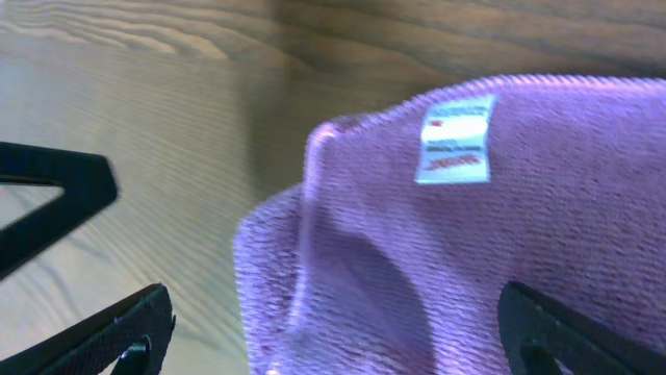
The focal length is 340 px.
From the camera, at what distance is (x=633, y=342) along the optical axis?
61mm

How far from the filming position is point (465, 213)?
10.9 cm

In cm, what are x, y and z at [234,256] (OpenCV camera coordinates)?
(-6.0, 4.5, 21.3)

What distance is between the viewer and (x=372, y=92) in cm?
17.4

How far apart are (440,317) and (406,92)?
105mm

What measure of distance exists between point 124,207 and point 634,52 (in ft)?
1.086

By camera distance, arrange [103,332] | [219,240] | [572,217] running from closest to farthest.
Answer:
[103,332] < [572,217] < [219,240]

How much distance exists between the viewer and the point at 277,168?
0.661 feet

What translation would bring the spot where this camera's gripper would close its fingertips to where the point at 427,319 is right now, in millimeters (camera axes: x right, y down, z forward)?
(32, 9, 16)

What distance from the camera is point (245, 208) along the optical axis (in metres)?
0.212

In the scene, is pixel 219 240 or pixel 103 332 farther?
pixel 219 240

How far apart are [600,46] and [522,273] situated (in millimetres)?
96

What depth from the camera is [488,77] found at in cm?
14.6

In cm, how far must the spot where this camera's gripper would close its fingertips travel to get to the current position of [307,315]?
3.5

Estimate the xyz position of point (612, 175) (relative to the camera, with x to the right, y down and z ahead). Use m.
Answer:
(0.081, -0.003, 0.096)

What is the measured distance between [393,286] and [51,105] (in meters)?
0.435

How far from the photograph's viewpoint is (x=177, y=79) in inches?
10.17

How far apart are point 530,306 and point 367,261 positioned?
0.175 feet

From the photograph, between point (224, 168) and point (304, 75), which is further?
point (224, 168)

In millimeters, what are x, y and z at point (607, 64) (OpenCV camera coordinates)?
(104, -46, 126)

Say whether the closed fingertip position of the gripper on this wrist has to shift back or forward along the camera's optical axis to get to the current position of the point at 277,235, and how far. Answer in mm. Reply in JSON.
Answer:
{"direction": "forward", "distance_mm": 43}

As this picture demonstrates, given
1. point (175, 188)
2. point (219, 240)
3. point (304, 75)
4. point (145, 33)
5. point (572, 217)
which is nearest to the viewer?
point (572, 217)

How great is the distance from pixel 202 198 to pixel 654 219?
22.6 cm

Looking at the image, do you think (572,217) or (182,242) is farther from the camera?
(182,242)

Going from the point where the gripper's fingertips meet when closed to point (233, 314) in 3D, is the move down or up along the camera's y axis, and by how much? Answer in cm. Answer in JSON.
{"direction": "down", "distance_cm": 4.5}

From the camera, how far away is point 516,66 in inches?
5.56

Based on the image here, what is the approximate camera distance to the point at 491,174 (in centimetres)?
10.7
